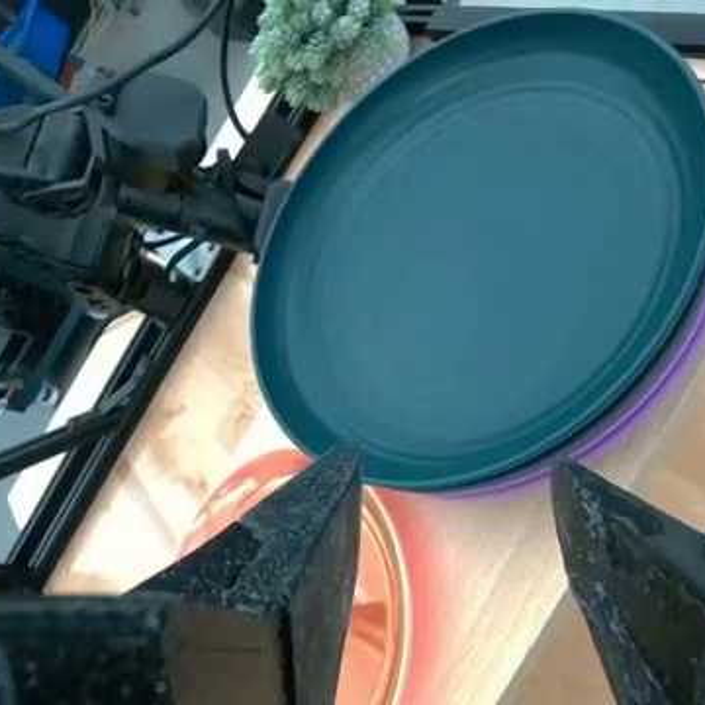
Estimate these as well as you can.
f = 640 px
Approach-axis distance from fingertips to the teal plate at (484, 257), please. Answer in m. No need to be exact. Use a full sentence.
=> The fingertips would draw even with the teal plate at (484, 257) after a forward move of 0.15 meters.
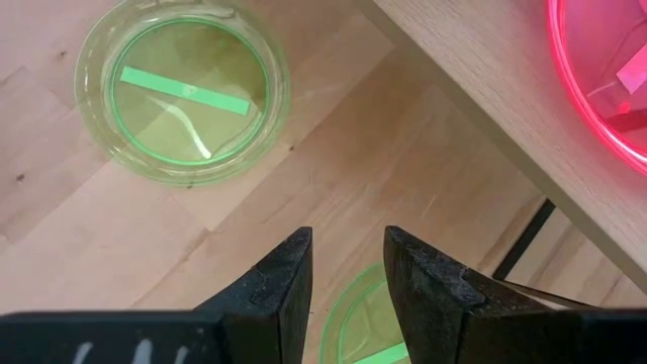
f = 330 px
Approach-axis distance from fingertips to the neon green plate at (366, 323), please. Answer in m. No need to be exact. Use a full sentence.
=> The fingertips would draw even with the neon green plate at (366, 323) after a forward move of 0.12 meters.
